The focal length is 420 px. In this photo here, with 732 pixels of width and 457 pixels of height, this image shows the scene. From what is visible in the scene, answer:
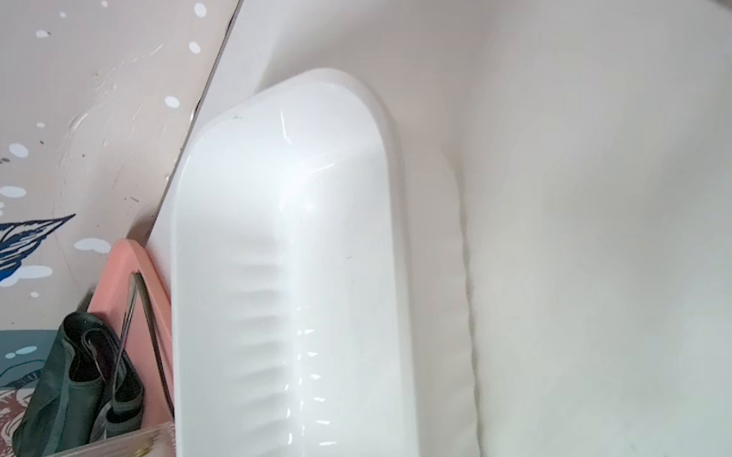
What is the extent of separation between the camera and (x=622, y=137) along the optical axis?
15.7 cm

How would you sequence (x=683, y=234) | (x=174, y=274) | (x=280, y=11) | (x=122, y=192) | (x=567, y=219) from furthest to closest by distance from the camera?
(x=122, y=192) > (x=280, y=11) > (x=174, y=274) > (x=567, y=219) > (x=683, y=234)

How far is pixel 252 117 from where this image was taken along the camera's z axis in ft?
0.75

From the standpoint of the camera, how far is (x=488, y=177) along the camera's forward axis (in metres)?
0.20

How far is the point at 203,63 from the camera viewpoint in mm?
416

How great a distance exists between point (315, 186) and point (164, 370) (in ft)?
0.72

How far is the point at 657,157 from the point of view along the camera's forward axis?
14.8 cm

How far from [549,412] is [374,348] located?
0.339 ft

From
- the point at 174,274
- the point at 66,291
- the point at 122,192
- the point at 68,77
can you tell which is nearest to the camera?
the point at 174,274

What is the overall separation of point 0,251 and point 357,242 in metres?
0.37

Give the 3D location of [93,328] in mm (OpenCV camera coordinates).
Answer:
(-259, 93, 469)

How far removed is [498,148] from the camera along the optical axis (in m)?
0.20

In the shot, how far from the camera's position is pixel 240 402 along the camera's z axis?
0.888ft

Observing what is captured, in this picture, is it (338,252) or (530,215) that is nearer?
(530,215)

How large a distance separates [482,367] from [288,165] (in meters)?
0.17

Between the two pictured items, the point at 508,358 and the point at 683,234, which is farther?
the point at 508,358

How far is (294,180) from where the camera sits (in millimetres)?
299

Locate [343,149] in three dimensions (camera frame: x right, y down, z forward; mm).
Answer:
(-11, -44, 267)

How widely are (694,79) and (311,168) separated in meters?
0.21

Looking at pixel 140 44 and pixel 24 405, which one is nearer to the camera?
pixel 140 44

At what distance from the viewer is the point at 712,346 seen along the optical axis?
132 millimetres

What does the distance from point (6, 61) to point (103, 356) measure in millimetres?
242

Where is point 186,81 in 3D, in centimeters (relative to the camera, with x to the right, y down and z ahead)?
(-15.4, -12.1, 41.9)
